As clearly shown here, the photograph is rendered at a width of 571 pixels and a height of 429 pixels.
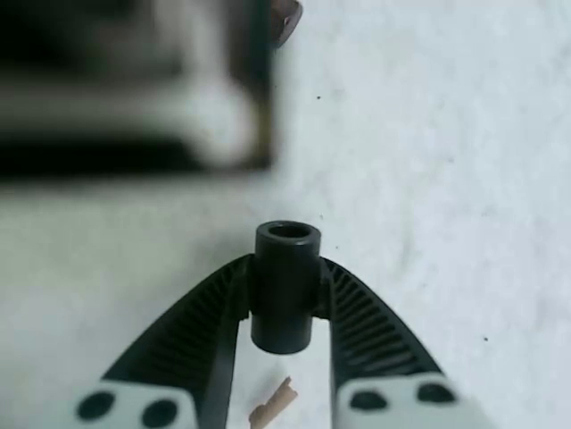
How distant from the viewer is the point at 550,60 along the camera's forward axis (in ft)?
0.509

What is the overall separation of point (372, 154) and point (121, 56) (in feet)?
0.296

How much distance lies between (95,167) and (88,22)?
1.81 inches

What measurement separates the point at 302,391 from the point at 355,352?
6.5cm

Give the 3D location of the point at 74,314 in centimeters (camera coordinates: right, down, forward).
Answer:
(-7.3, 3.3, 13.2)

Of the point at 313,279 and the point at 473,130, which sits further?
the point at 473,130

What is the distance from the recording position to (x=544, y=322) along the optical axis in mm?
159

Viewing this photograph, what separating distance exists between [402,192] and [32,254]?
0.417 feet

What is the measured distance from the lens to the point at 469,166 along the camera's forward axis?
0.498 ft

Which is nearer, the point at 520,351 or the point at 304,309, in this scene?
the point at 304,309

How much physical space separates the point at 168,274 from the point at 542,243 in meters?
0.142

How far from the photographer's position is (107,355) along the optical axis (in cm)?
13.5

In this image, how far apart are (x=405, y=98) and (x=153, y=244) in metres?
0.103

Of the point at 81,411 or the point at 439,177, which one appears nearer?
the point at 81,411

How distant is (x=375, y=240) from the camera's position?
5.80 inches

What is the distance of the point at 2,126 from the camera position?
0.126 meters

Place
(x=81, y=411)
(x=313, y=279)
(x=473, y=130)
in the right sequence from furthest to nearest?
(x=473, y=130) → (x=313, y=279) → (x=81, y=411)

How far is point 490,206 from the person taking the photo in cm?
15.4

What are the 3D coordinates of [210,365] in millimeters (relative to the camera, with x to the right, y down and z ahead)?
(-18, 32, 86)

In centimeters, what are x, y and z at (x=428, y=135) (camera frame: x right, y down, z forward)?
(4.9, -2.9, 14.9)

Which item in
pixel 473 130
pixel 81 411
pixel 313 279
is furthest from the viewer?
pixel 473 130

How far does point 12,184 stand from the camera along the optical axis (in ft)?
0.419

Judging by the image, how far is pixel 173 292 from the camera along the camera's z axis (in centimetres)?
13.7
